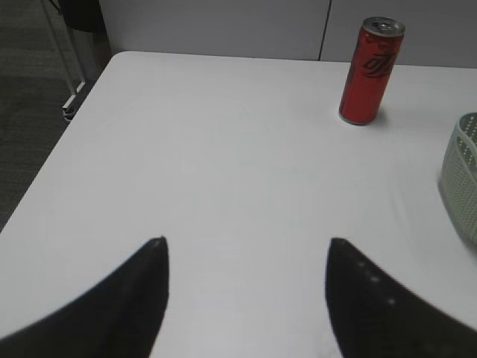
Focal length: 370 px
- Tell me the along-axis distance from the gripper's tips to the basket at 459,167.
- around 266 mm
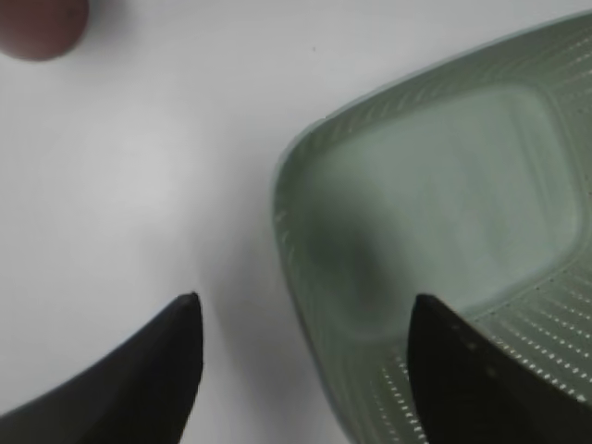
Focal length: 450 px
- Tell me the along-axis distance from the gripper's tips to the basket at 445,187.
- around 150 mm
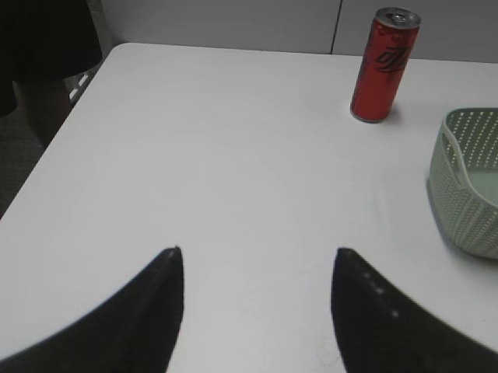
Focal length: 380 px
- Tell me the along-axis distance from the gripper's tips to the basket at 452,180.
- around 244 mm
